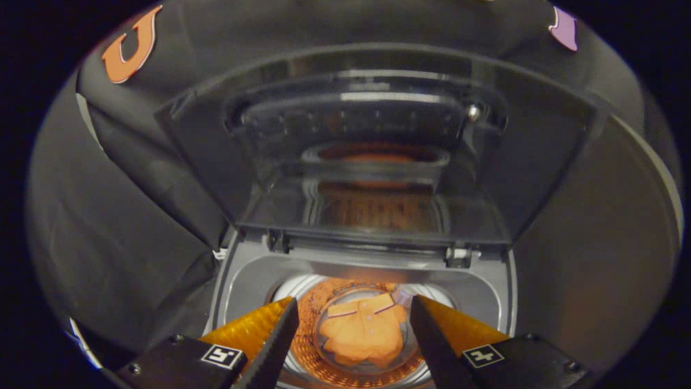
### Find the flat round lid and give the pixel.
not in view

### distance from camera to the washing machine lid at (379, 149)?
around 14.7 cm

